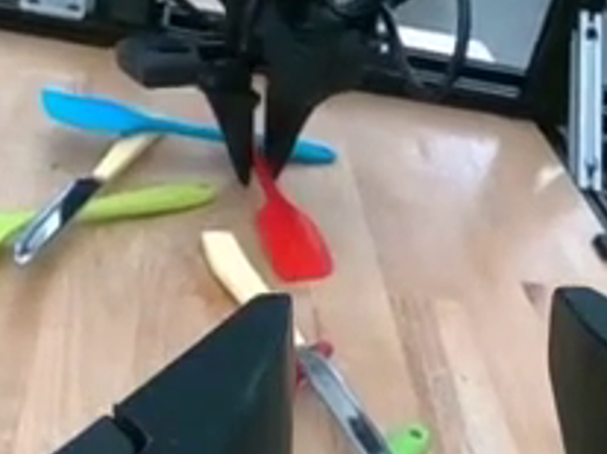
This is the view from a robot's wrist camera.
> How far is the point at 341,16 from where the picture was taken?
About 0.531 meters from the camera.
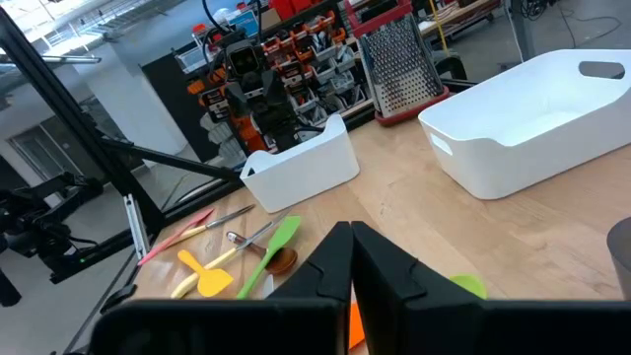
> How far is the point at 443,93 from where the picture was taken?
About 0.637 meters from the camera.
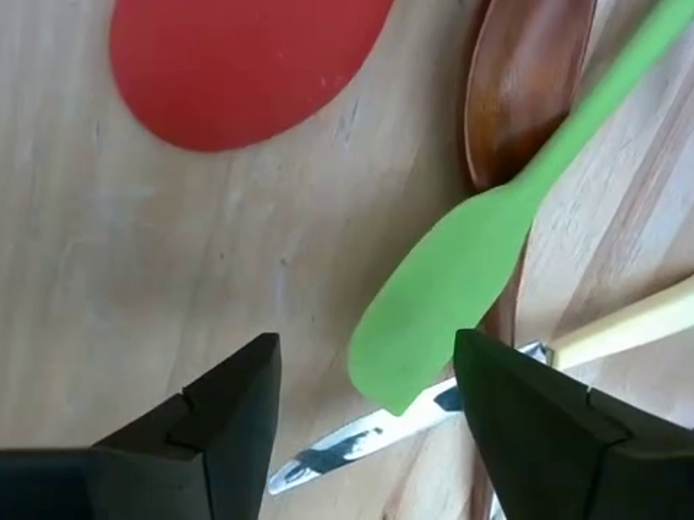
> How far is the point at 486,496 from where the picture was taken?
About 0.225 meters from the camera.
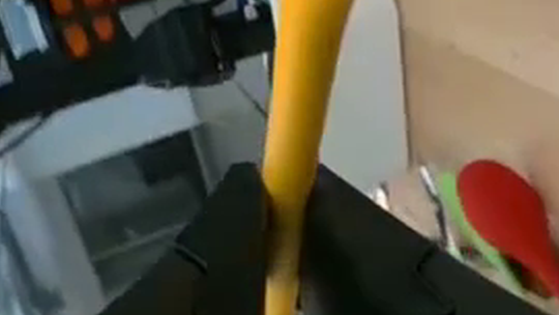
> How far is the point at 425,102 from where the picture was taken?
About 0.524 meters from the camera.
